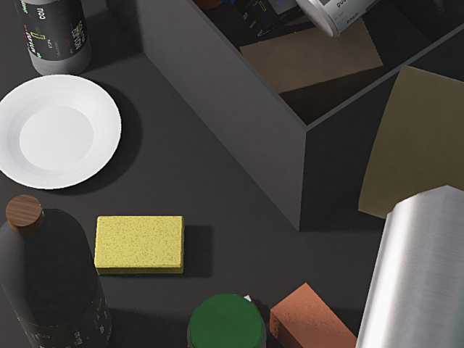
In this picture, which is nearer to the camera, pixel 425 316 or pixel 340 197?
pixel 425 316

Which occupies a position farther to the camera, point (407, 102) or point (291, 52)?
point (291, 52)

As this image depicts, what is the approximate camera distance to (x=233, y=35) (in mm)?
1400

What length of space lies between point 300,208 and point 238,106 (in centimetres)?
13.1

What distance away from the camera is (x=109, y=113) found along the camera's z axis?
4.366ft

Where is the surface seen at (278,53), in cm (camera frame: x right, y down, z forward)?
(5.3, -13.8, 126.5)

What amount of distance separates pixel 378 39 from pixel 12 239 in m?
0.616

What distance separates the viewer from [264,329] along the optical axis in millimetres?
1108

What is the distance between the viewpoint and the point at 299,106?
127.6cm

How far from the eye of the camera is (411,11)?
138.8 cm

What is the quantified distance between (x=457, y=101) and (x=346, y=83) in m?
0.715

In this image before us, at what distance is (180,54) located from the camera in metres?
1.272

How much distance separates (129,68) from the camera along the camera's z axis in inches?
54.43

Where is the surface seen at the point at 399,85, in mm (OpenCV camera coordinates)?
(85, -45, 558)

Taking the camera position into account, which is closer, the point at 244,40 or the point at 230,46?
the point at 230,46

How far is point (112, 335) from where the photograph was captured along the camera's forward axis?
117.7 centimetres
